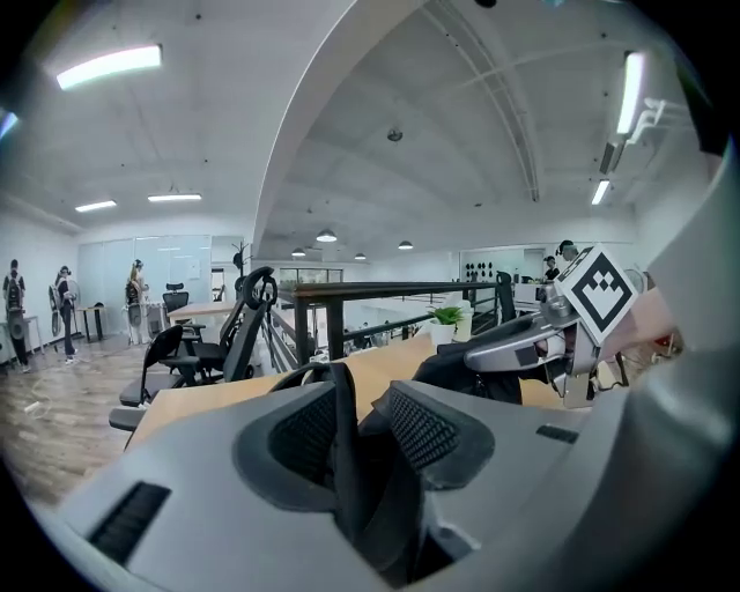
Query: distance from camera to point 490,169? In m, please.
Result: about 3.16 m
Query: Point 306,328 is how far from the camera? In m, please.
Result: about 0.69 m
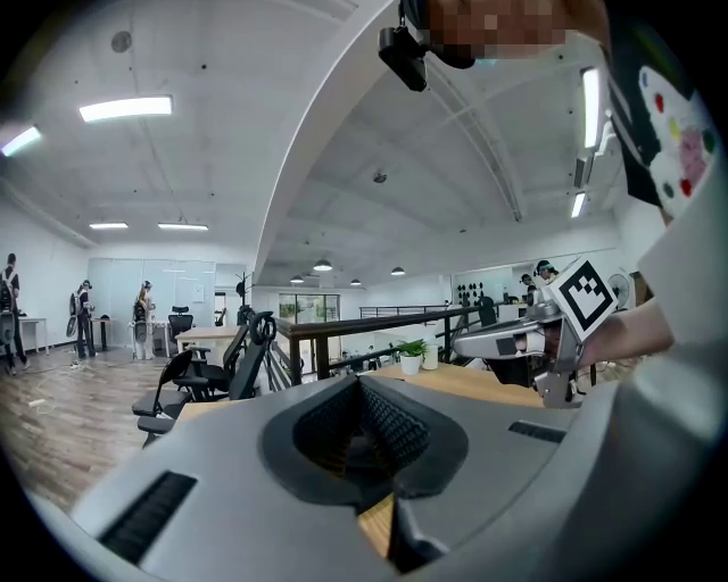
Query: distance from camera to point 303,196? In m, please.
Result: about 3.67 m
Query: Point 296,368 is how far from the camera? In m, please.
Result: about 0.80 m
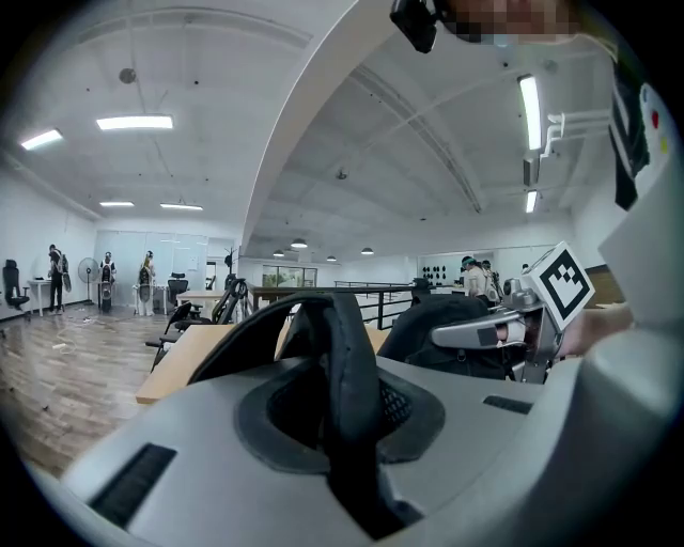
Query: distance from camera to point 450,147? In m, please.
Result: about 2.19 m
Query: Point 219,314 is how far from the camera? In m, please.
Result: about 2.04 m
